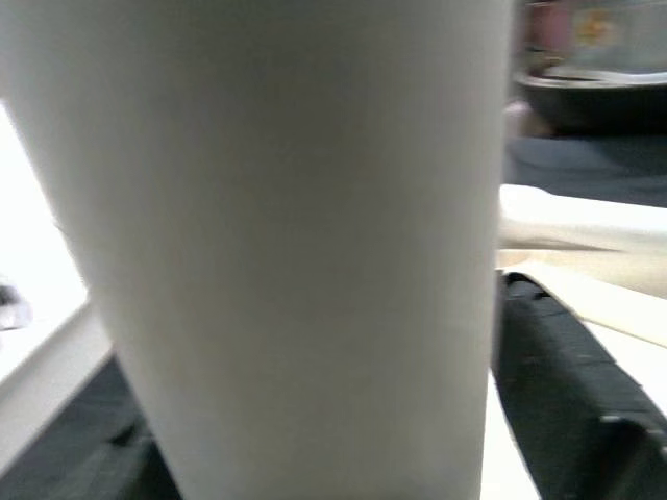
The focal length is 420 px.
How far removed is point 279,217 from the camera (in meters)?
0.045

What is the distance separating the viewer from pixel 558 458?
0.210 feet

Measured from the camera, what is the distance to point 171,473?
2.56 inches

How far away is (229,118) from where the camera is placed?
0.042m

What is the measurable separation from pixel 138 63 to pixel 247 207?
0.68 inches

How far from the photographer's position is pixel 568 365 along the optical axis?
0.209ft

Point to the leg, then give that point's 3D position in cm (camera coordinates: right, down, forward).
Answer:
[301, 251], at (-0.3, 0.1, 4.7)

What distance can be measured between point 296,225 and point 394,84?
1.7 cm

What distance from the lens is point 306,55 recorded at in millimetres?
39

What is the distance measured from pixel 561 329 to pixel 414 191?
0.043 meters

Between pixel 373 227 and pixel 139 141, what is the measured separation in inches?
1.04

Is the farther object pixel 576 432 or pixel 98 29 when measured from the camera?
pixel 576 432

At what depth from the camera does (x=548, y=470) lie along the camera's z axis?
0.066 metres

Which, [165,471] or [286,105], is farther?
[165,471]

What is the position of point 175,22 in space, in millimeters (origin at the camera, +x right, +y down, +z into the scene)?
(-14, -20, 38)

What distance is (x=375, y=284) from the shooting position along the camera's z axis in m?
0.049

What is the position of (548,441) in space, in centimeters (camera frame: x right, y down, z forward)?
(3.4, 3.1, 6.6)
